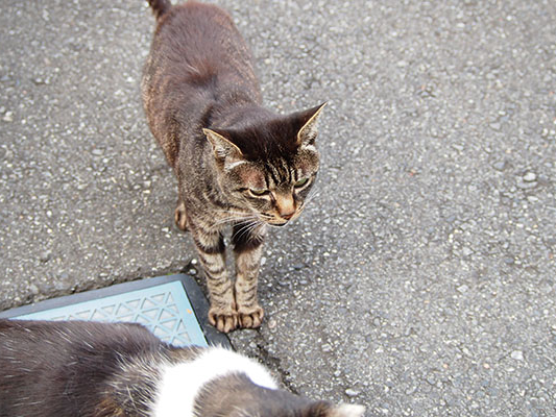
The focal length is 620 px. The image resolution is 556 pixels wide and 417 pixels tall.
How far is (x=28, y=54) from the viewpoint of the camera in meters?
3.92

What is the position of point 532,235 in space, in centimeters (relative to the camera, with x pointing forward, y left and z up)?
(305, -125, -13)

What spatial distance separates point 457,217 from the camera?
3.14 meters

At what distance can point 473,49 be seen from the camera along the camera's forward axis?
13.2 feet

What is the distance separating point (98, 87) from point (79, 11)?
78 cm

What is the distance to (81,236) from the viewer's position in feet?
9.98

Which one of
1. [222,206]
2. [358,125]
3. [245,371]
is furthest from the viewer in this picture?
[358,125]

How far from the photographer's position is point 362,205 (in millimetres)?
3207

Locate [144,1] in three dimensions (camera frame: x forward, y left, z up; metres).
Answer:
(4.32, 0.93, 1.44)

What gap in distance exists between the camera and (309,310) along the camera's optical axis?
2778mm

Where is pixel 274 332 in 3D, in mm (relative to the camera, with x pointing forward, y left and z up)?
(2709, 14, -540)

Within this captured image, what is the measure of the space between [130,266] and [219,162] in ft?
2.98

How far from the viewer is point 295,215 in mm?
2373

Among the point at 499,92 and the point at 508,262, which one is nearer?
the point at 508,262

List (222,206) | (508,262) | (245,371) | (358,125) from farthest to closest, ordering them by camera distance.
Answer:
1. (358,125)
2. (508,262)
3. (222,206)
4. (245,371)

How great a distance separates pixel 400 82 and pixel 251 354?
204cm

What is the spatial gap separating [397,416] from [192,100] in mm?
1533

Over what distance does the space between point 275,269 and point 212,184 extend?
2.29 ft

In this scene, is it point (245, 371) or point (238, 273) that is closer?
point (245, 371)

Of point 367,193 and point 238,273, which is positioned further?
point 367,193

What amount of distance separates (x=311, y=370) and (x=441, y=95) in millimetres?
2019

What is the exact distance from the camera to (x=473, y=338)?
2.66 m

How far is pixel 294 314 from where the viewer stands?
277 centimetres
